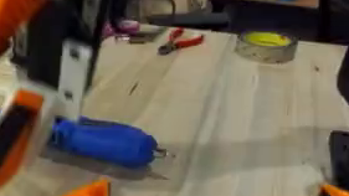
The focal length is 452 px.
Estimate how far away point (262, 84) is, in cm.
70.9
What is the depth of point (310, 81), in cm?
72.4
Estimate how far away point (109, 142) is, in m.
0.491
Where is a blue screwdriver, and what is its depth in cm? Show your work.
Position in the image: (93, 139)
Edges: (103, 161), (112, 122)
Size in the image = √((112 - 103)² + (161 - 122)²) = 40 px
Physical size ≈ 4.4 cm
Distance from the camera = focal length × physical size / size in the image = 452 × 4.4 / 40 = 49.7 cm
